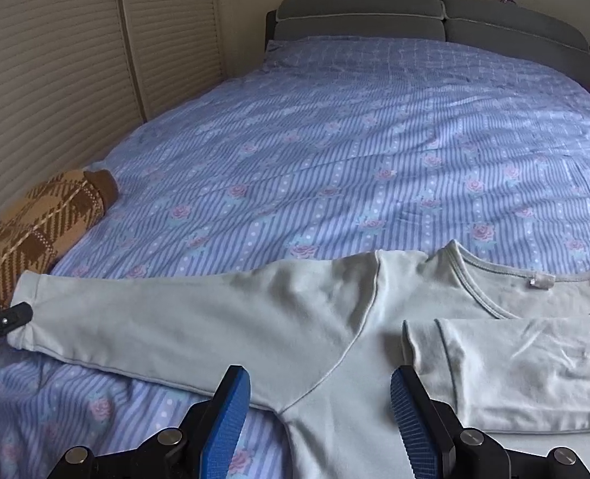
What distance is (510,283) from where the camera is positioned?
22.8 centimetres

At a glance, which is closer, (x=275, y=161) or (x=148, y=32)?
(x=275, y=161)

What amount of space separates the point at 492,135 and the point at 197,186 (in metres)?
0.447

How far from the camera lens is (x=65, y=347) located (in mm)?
236

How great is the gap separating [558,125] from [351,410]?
73.6 cm

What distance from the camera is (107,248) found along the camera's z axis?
0.346 metres

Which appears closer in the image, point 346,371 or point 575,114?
point 346,371

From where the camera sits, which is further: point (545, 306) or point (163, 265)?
point (163, 265)

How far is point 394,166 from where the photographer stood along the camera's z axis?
1.217 feet

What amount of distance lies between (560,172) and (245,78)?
1.049 meters

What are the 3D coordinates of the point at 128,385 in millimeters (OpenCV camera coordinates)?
(-121, 99, 201)

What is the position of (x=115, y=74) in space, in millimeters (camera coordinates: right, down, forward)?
(-809, -764, 1217)

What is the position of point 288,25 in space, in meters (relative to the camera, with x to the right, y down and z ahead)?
(-0.059, -1.191, 1.578)

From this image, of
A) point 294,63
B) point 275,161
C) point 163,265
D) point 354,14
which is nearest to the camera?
point 163,265

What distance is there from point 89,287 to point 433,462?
335 millimetres

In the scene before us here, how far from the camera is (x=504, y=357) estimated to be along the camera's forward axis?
179 millimetres

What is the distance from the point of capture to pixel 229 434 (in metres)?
0.087

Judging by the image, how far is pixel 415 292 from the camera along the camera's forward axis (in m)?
0.236

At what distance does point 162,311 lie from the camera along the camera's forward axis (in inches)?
10.06

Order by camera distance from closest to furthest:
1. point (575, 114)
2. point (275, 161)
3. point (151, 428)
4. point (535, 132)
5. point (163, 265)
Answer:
point (151, 428), point (163, 265), point (275, 161), point (535, 132), point (575, 114)

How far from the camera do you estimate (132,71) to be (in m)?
1.309

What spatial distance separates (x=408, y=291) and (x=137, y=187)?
1.300 feet

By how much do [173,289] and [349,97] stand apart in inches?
21.62
